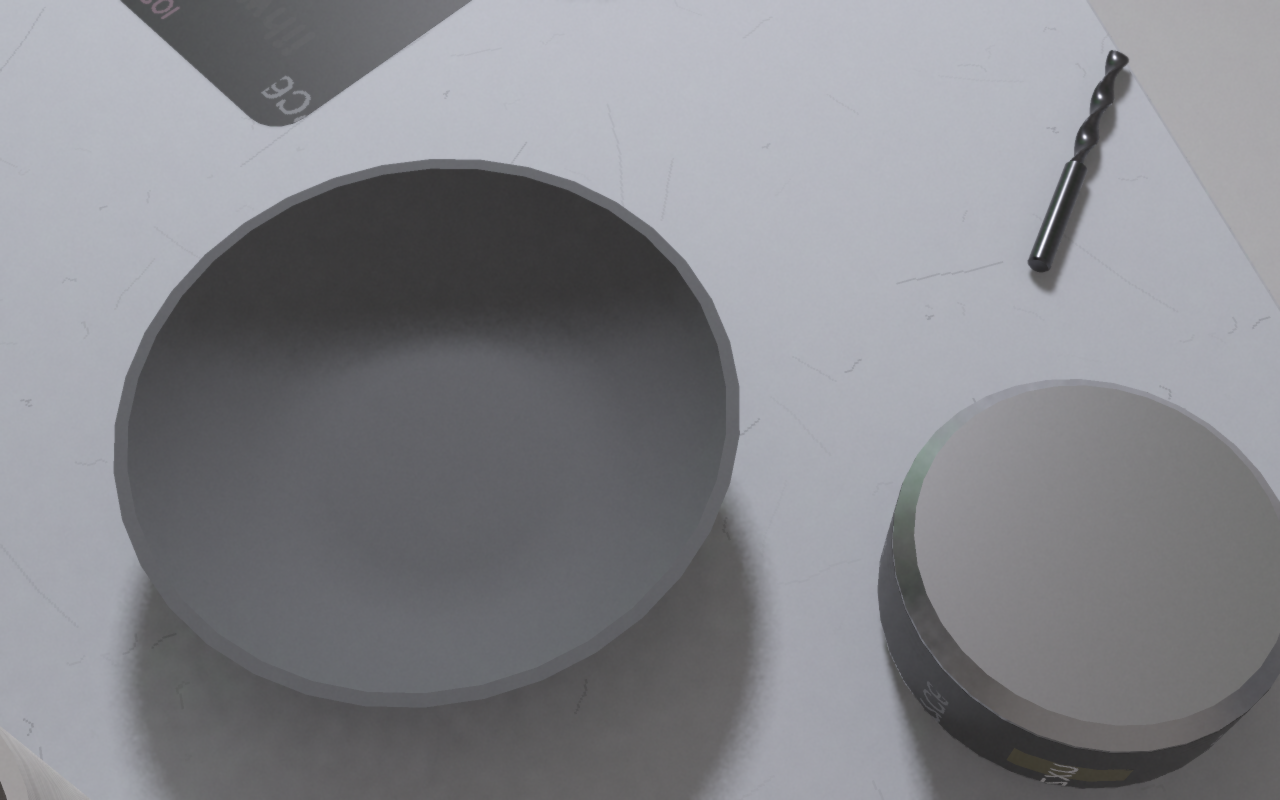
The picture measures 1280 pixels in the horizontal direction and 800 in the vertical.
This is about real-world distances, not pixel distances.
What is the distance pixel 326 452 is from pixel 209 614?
0.190ft

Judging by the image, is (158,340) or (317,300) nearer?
(158,340)

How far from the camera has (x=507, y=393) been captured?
14.71 inches

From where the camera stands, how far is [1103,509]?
32.1 cm

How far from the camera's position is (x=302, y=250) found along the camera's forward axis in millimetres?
374

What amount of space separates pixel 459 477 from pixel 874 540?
0.099 meters

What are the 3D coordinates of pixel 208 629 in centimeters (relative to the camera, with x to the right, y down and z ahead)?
(-8.9, 4.7, 31.5)

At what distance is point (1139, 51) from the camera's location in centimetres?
127.9

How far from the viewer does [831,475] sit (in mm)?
366

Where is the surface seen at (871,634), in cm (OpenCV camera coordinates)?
(5.2, 5.3, 34.6)

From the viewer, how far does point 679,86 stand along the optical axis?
1.398ft

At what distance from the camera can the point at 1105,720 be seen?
299 mm

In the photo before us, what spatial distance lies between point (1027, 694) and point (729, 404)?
0.291 feet

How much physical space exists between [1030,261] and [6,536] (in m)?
0.260

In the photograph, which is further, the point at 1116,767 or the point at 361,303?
the point at 361,303

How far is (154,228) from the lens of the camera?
1.329 ft

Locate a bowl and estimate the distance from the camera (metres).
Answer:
(426, 433), 0.368 metres

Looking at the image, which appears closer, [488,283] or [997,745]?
[997,745]
